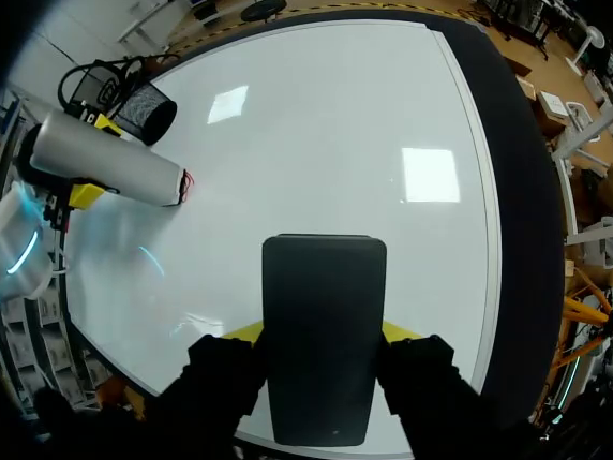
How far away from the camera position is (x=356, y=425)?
0.08 m

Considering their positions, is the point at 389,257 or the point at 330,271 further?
the point at 389,257

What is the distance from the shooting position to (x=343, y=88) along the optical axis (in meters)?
0.21

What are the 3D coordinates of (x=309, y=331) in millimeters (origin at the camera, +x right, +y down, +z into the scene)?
(1, 41, 84)

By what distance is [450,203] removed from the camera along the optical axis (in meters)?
0.17

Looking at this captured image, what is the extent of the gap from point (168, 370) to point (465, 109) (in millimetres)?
483

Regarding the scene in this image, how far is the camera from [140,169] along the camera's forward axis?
0.17 metres

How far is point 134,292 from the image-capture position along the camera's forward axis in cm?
24.4

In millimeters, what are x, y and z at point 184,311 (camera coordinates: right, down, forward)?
(-140, 91, 218)

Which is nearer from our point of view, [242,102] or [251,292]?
[251,292]

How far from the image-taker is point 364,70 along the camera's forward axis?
0.690ft

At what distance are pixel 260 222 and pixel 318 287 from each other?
13.7 centimetres

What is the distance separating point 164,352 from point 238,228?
7.86 inches

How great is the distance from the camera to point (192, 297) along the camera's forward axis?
0.714ft

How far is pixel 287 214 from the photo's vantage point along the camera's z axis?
0.20 meters

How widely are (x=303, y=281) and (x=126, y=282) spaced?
32.1 centimetres

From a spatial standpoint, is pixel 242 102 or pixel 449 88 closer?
pixel 449 88

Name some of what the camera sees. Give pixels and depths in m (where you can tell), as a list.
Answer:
- eraser (322,336): 0.083 m
- probe (109,158)
